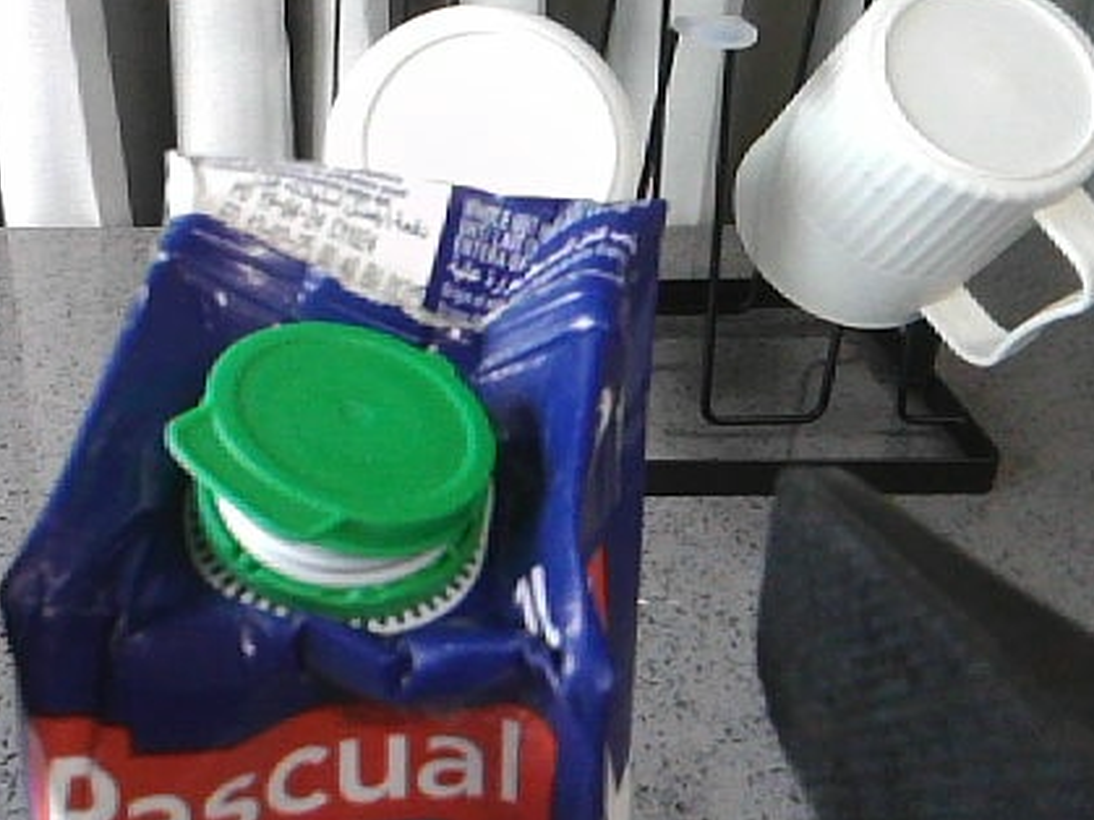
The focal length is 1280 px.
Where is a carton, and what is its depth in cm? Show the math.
Position in the image: (356, 669)
Endpoints: (27, 539), (637, 569)
Size in the image = sqrt((637 - 27)^2 + (569 - 539)^2) = 611 px
Actual size ≈ 6.2 cm
Depth = focal length * actual size / size in the image = 1280 * 6.2 / 611 = 13.0 cm
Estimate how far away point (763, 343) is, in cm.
51.0
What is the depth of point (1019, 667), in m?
0.076
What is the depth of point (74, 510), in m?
0.125
